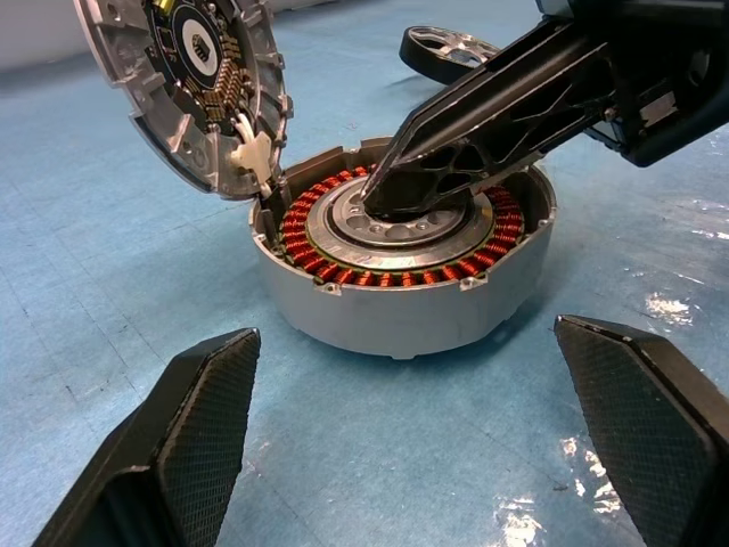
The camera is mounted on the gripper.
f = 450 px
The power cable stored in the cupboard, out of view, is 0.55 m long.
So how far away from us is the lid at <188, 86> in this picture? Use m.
0.128
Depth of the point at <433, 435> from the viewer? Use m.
0.118
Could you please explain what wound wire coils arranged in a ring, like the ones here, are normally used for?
They normally create magnetic fields that make a motor turn.
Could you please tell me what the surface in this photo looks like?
It is a blue, scuffed surface with some shiny patches.
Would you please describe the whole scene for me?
A round grey metal housing sits open, showing a ring of copper-coloured coils, with its cover tilted up at the left to reveal a circuit board. A black mechanical arm reaches into the middle from the upper right, and two dark gripper fingers frame the bottom of the view. A dark-rimmed round part lies in the background.
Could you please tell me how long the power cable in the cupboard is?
It is 0.55 m long.
